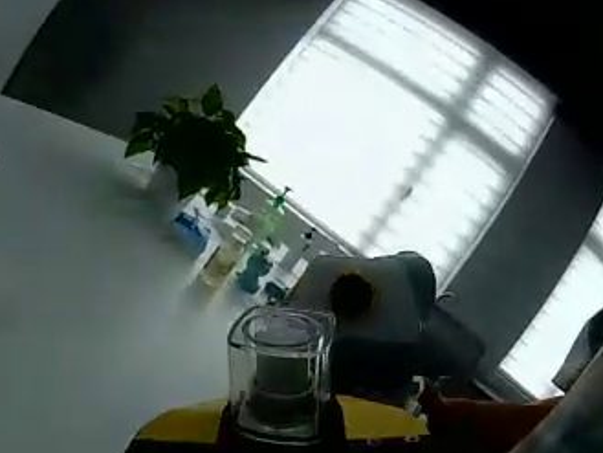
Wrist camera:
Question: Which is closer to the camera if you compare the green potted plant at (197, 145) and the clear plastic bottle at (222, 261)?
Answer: The clear plastic bottle.

